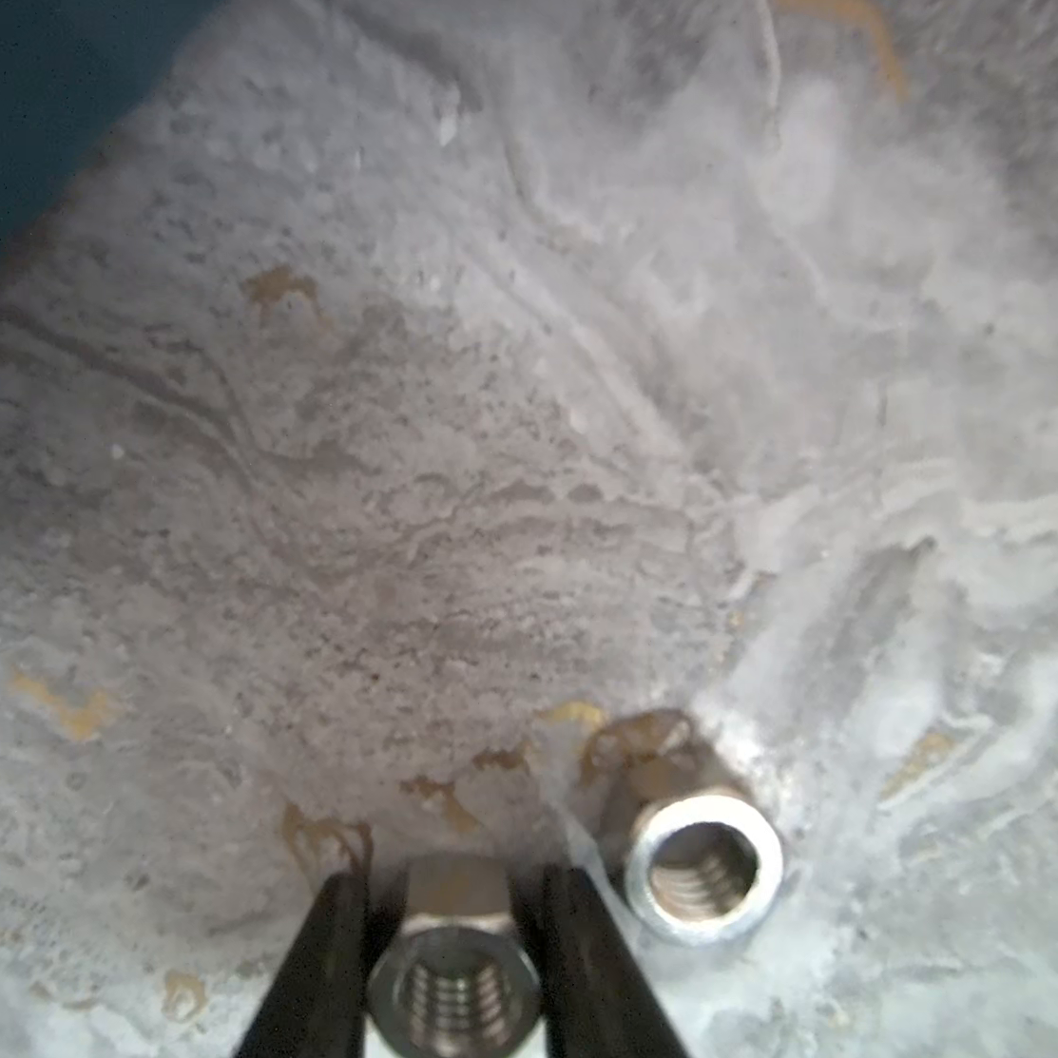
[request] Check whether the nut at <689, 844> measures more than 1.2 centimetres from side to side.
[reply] Yes.
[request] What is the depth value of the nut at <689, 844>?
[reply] 0.092 metres.
